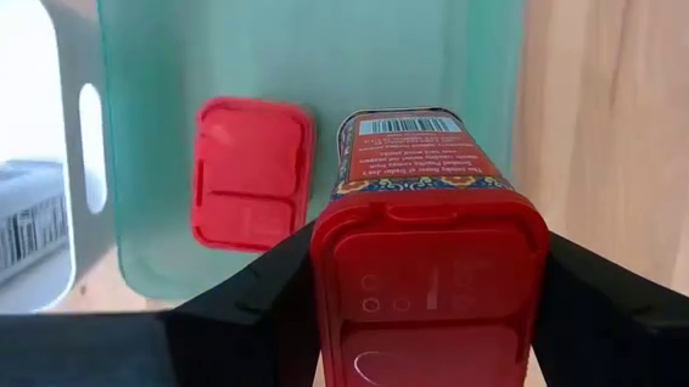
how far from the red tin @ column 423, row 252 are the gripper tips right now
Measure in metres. 0.034 m.
